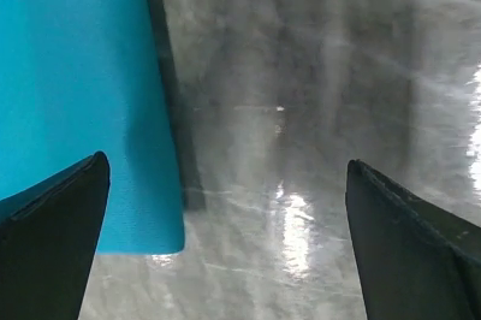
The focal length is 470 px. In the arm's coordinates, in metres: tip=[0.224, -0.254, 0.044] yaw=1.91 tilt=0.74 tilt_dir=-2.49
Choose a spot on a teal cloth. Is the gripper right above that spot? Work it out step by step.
Teal cloth: at (10, 65)
Where the gripper would land: (253, 145)
Gap right in the image ≈ -0.096 m
Gap up in the image ≈ 0.029 m
Image right, in the arm's axes = (cos(yaw), sin(yaw)) = (cos(1.91), sin(1.91)) = (-0.333, 0.943)
Image up, in the arm's axes = (-sin(yaw), cos(yaw)) = (-0.943, -0.333)
Move = gap right × image right + gap up × image up = -0.096 × (-0.333, 0.943) + 0.029 × (-0.943, -0.333) = (0.005, -0.100) m
Goal = tip + move = (0.224, -0.254) + (0.005, -0.100) = (0.229, -0.354) m
Length of the move = √(0.005² + (-0.100)²) = 0.100 m
Lined up (within 0.02 m)? 0.100 ≥ 0.02, so no
